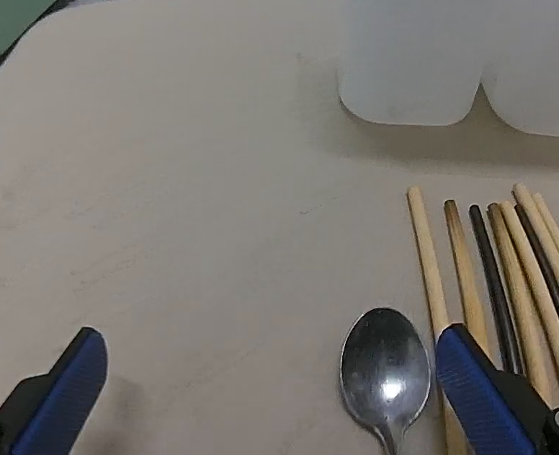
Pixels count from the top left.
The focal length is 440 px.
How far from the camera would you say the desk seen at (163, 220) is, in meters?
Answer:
0.167 metres
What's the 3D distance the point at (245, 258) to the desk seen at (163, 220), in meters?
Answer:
0.037 metres
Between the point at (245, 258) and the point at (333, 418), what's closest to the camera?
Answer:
the point at (333, 418)
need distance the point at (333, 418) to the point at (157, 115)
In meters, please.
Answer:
0.157 metres
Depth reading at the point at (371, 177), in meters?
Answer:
0.175 metres
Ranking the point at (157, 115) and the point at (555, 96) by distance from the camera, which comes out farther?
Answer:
the point at (157, 115)
